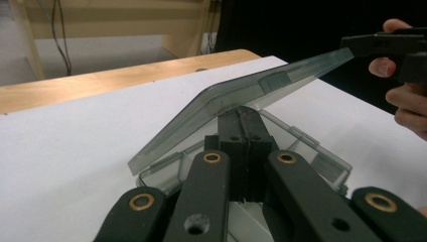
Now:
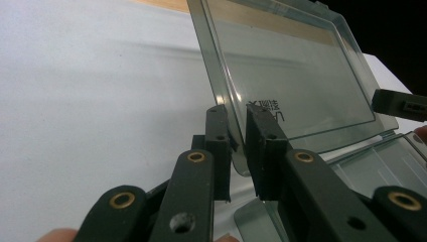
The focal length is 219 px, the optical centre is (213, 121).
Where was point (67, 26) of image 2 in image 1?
[20, 136]
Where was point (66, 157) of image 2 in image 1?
[36, 204]
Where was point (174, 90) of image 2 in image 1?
[97, 147]
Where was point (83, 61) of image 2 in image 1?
[35, 152]
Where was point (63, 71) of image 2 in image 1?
[24, 162]
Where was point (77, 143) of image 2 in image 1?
[41, 196]
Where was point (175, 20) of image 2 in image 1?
[93, 101]
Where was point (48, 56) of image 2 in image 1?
[13, 158]
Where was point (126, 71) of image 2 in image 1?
[63, 147]
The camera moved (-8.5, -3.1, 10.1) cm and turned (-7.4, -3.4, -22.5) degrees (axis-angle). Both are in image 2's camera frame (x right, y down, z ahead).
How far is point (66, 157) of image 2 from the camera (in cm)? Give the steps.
Match in image 1: (36, 204)
Lens distortion: small
Without the rotation = (36, 204) rotated by (7.4, 3.4, 22.5) degrees = (48, 105)
Disparity in y = 105 - 157 = -52 px
Pixels from centre = 105 - 121 = -16 px
Depth = (focal length · move down - pixels from centre · move ahead) / disparity = (219 · (-3.1) - (-16) · 10.1) / (-52) = (-678.9 - (-161.6)) / (-52) = -517.3 / (-52) = 9.9 cm
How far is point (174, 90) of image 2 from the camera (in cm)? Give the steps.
Match in image 1: (97, 147)
Lens distortion: small
Without the rotation = (97, 147) rotated by (7.4, 3.4, 22.5) degrees = (117, 76)
Disparity in x = 117 - 174 = -57 px
Pixels from centre = 117 - 213 = -96 px
Depth = (focal length · move right - pixels from centre · move ahead) / disparity = (219 · (-8.5) - (-96) · 10.1) / (-57) = (-1861.5 - (-969.6)) / (-57) = -891.9 / (-57) = 15.6 cm
